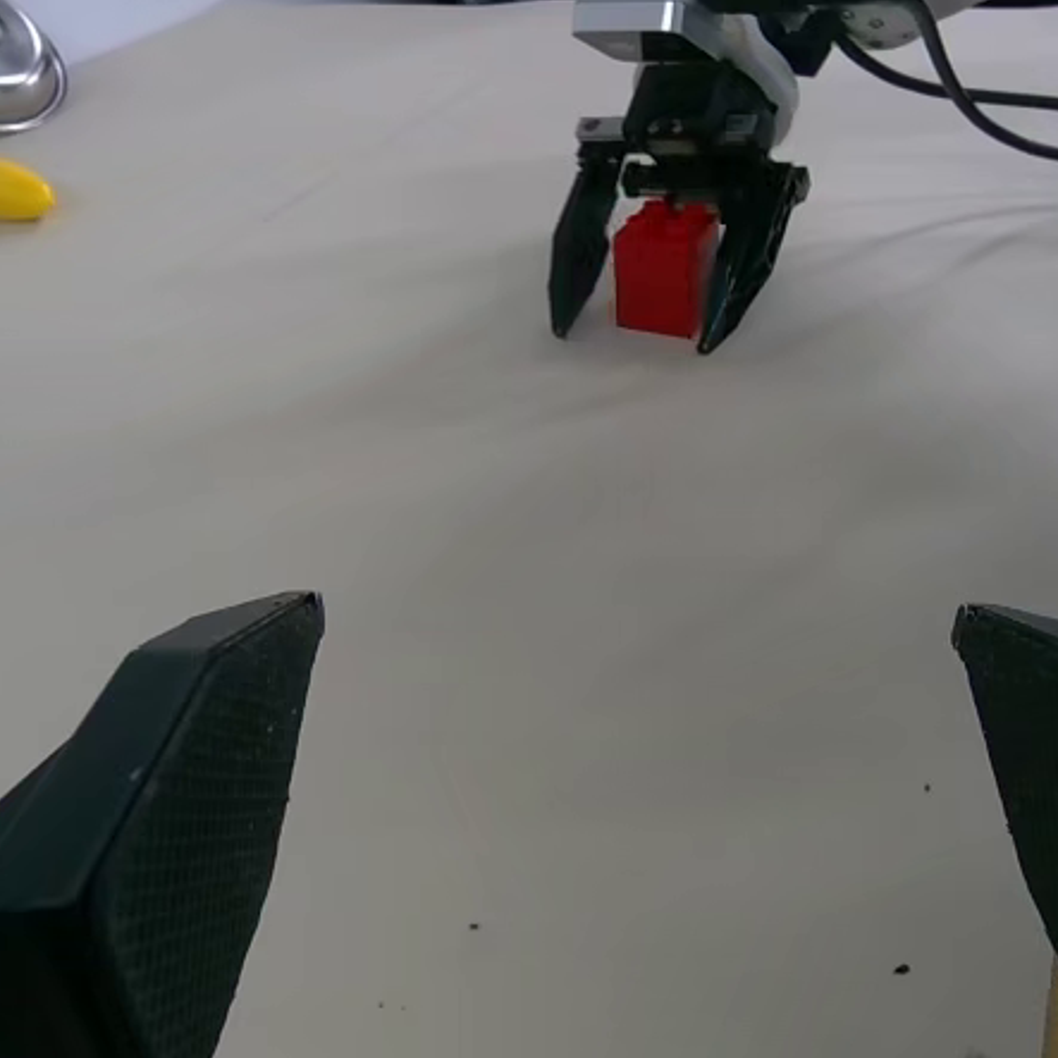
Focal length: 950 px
What's the minimum gripper opening that fits around the red cube at column 667, row 263?
A) 22 mm B) 37 mm C) 13 mm D) 61 mm
B) 37 mm
What distance separates the red cube at column 667, row 263 from the camera?
A) 187 mm B) 354 mm C) 672 mm
B) 354 mm
